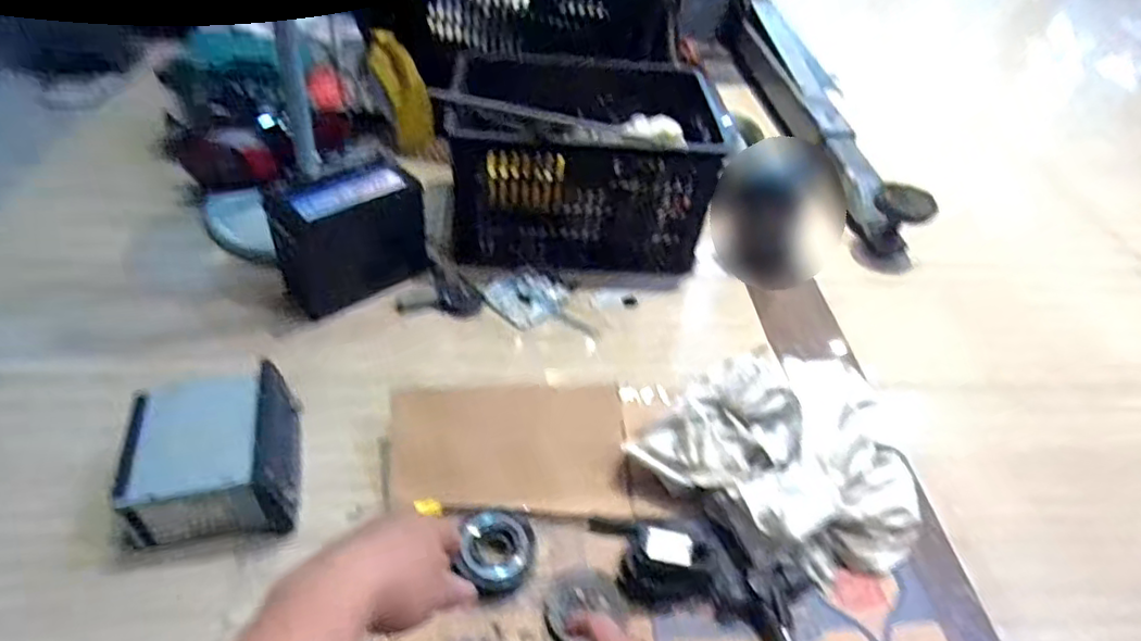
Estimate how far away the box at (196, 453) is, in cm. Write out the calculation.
Edges: (117, 466), (303, 466)
Actual size ≈ 24.5 cm
Size in the image = 303 - 117 = 186 px
Focal length ≈ 680 px
Depth = focal length * actual size / size in the image = 680 * 24.5 / 186 = 89.6 cm
